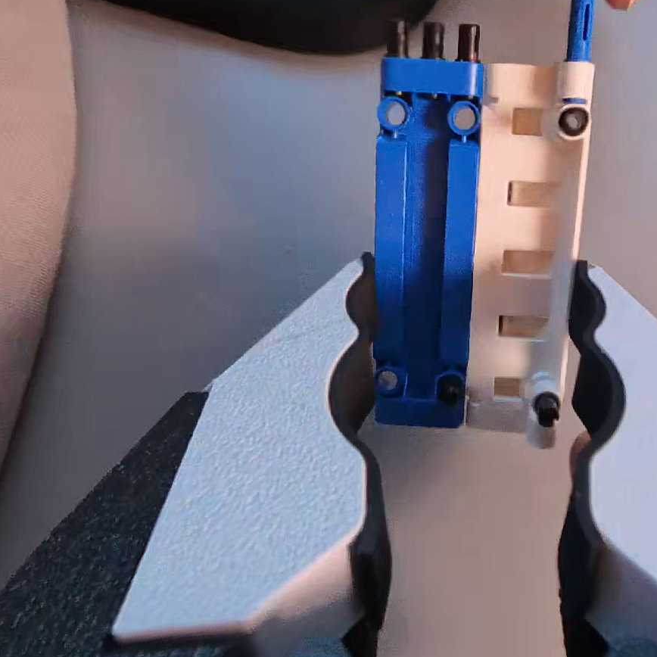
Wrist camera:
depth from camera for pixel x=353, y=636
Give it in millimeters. It's roughly 169 mm from the lens.
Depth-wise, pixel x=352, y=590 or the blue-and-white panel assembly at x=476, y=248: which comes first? Pixel x=352, y=590 sits closer.
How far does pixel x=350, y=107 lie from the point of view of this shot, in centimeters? I'd say 24.0 cm.
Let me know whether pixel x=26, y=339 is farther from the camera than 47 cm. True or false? false
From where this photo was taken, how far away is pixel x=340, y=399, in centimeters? It's roughly 9.9 cm from the lens.
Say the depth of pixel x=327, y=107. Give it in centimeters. It's roughly 24.2 cm from the lens.
